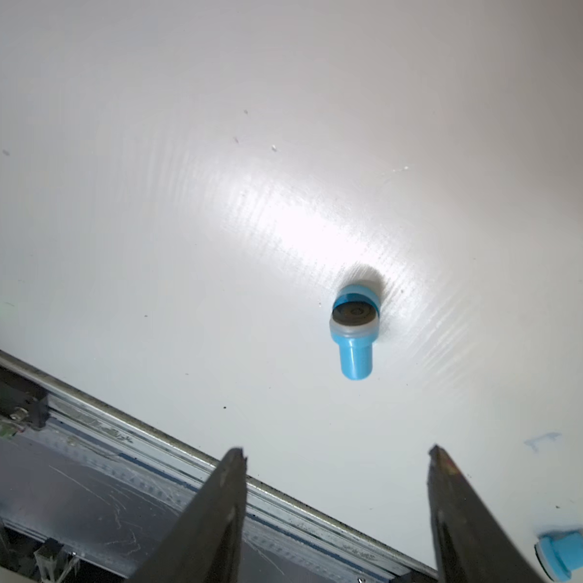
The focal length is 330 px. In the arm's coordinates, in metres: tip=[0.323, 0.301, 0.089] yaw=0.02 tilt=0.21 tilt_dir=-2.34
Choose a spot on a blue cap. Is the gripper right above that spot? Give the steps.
Blue cap: pixel (563, 551)
Going straight down, the gripper lands at: (363, 290)
Offset right in the picture: about 0.167 m
Offset up in the picture: about -0.206 m
Picture right, in the arm's axes = (cos(yaw), sin(yaw)) = (cos(0.02), sin(0.02)) = (1.000, 0.020)
Picture up, in the arm's axes = (-sin(yaw), cos(yaw)) = (-0.020, 1.000)
Move = offset right * picture right + offset up * picture up = 0.167 * (1.000, 0.020) + (-0.206) * (-0.020, 1.000) = (0.171, -0.203) m
New position = tip + move = (0.323, 0.301) + (0.171, -0.203) = (0.494, 0.098) m
Length of the move = sqrt(0.171^2 + (-0.203)^2) = 0.265 m
Lined up (within 0.02 m)? 0.265 >= 0.02, so no
